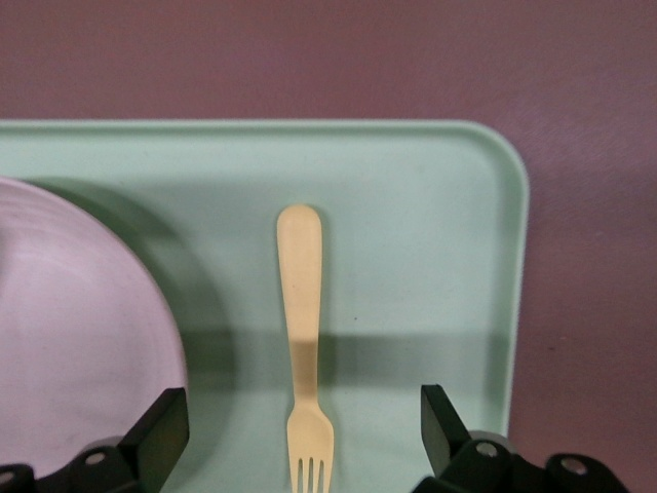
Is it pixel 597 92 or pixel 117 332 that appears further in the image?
pixel 117 332

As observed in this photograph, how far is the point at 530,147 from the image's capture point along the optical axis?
7.29 inches

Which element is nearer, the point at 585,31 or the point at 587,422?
the point at 585,31

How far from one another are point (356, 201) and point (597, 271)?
0.402ft

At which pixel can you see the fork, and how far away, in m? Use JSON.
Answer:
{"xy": [304, 339], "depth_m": 0.200}

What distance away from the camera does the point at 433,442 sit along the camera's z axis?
130 mm

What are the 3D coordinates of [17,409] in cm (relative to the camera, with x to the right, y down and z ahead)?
(-17.2, 8.8, 21.6)

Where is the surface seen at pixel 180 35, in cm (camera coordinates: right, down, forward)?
(-7.2, -10.1, 18.7)

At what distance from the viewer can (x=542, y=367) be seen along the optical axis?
20.1cm

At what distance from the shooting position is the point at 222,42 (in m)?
0.186

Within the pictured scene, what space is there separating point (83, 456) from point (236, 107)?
0.497 feet

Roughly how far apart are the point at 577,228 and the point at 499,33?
0.098 metres

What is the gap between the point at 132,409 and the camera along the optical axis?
21.3 centimetres

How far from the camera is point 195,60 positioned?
188 mm

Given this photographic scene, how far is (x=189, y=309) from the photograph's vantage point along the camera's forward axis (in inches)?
8.07

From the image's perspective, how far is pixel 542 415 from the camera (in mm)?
205

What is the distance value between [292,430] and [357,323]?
2.69 inches
